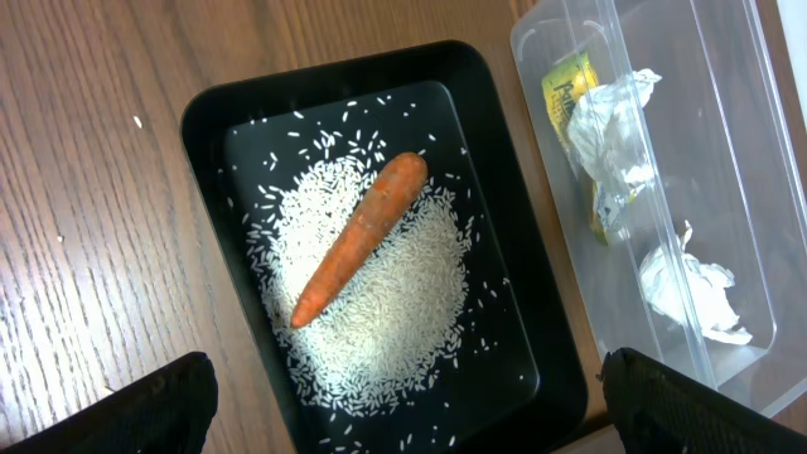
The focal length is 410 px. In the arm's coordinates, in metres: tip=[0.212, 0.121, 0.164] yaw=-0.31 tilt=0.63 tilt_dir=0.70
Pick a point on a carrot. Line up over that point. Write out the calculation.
Carrot: at (391, 196)
Spot straight below the gripper: (308, 299)
Error right in the picture ≈ 0.047 m
Error up in the picture ≈ 0.062 m
Picture right, in the arm's axes = (cos(yaw), sin(yaw)) = (cos(-0.31), sin(-0.31)) = (0.952, -0.305)
Picture up, in the arm's axes = (-sin(yaw), cos(yaw)) = (0.305, 0.952)
Move = error right * picture right + error up * picture up = 0.047 * (0.952, -0.305) + 0.062 * (0.305, 0.952) = (0.064, 0.045) m
Target = tip + move = (0.212, 0.121) + (0.064, 0.045) = (0.276, 0.166) m
Length of the move = sqrt(0.064^2 + 0.045^2) = 0.078 m
Lined up before the move (within 0.02 m)? 0.078 >= 0.02, so no
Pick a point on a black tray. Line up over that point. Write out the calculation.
Black tray: at (513, 390)
Spot straight below the gripper: (308, 299)
Error right in the picture ≈ 0.155 m
Error up in the picture ≈ -0.073 m
Picture right, in the arm's axes = (cos(yaw), sin(yaw)) = (cos(-0.31), sin(-0.31)) = (0.952, -0.305)
Picture up, in the arm's axes = (-sin(yaw), cos(yaw)) = (0.305, 0.952)
Move = error right * picture right + error up * picture up = 0.155 * (0.952, -0.305) + (-0.073) * (0.305, 0.952) = (0.125, -0.117) m
Target = tip + move = (0.212, 0.121) + (0.125, -0.117) = (0.337, 0.004) m
Length of the move = sqrt(0.125^2 + (-0.117)^2) = 0.171 m
Lined up before the move (within 0.02 m)? 0.171 >= 0.02, so no
